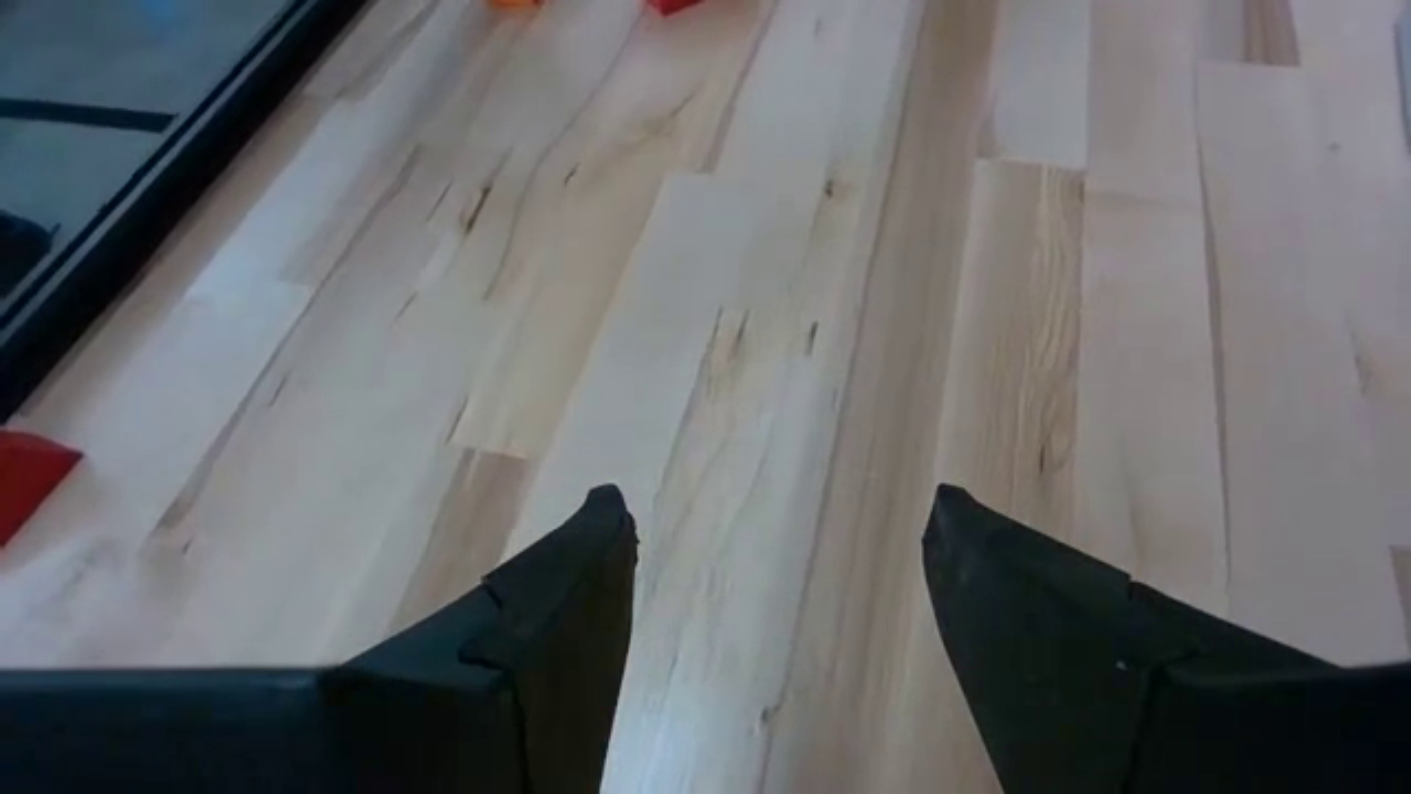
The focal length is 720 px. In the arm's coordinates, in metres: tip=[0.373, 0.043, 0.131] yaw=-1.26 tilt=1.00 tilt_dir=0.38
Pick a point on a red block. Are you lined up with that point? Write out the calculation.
Red block: at (36, 462)
Spot straight below the gripper: (793, 718)
Error right in the image ≈ -0.274 m
Error up in the image ≈ 0.090 m
Image right, in the arm's axes = (cos(yaw), sin(yaw)) = (cos(-1.26), sin(-1.26)) = (0.306, -0.952)
Image up, in the arm's axes = (-sin(yaw), cos(yaw)) = (0.952, 0.306)
Move = error right × image right + error up × image up = -0.274 × (0.306, -0.952) + 0.090 × (0.952, 0.306) = (0.002, 0.288) m
Goal = tip + move = (0.373, 0.043) + (0.002, 0.288) = (0.375, 0.331) m
Length of the move = √(0.002² + 0.288²) = 0.288 m
Lined up (within 0.02 m)? 0.288 ≥ 0.02, so no
